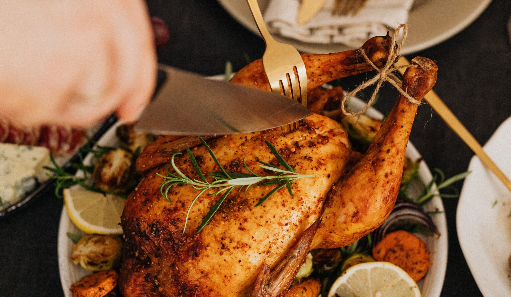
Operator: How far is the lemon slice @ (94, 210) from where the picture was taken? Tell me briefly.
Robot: Estimated at 17.4 inches.
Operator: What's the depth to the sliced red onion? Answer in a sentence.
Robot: I'd estimate 17.0 inches.
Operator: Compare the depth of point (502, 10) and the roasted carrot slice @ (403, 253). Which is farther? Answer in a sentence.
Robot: Point (502, 10) is more distant.
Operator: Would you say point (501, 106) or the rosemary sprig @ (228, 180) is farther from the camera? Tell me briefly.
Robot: Probably point (501, 106).
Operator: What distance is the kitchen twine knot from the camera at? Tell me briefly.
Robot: Around 13.3 inches.
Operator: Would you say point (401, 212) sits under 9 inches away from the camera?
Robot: no
